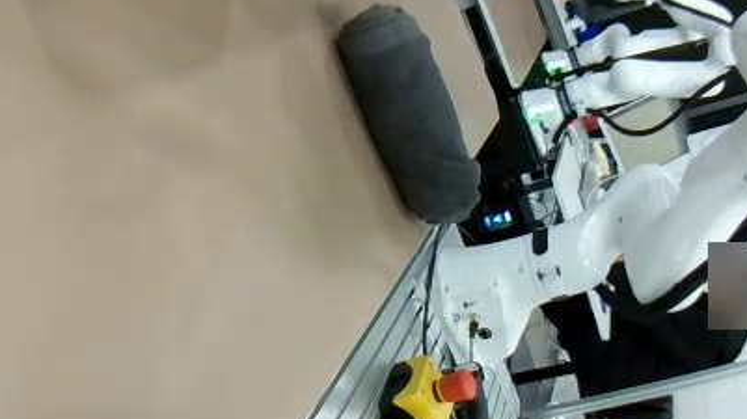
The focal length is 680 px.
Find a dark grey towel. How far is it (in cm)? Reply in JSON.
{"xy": [390, 66], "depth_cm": 57.6}
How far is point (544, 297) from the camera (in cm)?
101.2
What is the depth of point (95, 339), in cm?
28.7
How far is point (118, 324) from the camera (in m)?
0.301
